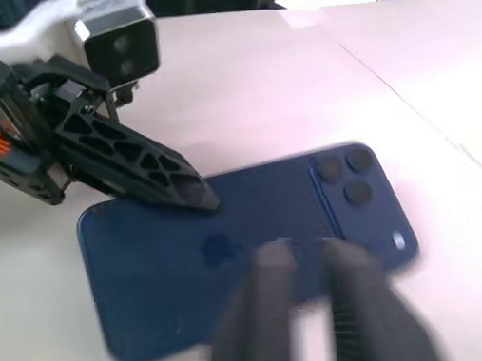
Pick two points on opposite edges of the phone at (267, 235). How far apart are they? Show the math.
Actual size ≈ 14.9 cm
Endpoints: (93, 293), (394, 193)
Size in pixels = sqrt((394 - 93)^2 + (293 - 193)^2) = 317 px
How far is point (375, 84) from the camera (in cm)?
34.4
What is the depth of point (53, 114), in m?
0.160
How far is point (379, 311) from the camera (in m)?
0.067
